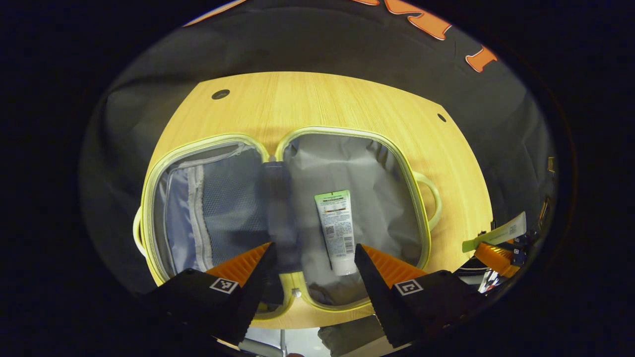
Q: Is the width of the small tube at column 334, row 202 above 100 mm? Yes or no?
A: No
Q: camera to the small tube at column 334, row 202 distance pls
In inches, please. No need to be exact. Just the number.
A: 10
